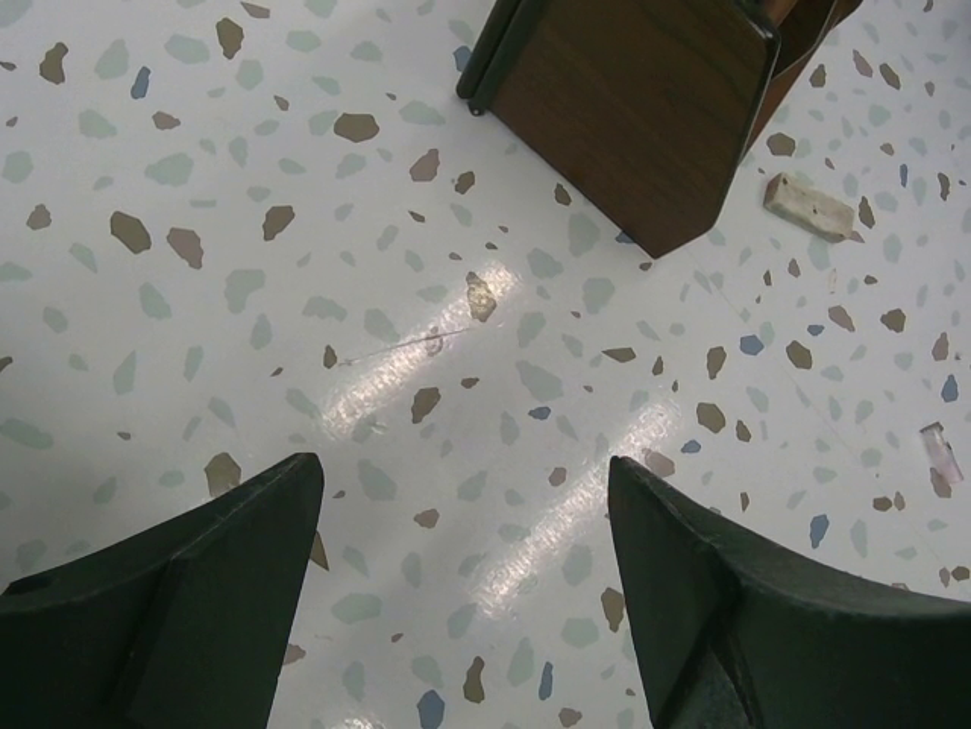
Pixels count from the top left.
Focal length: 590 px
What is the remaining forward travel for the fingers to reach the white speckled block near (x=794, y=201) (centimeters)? 21.6 centimeters.
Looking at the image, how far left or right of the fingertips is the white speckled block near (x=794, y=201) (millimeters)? Right: 182 millimeters.
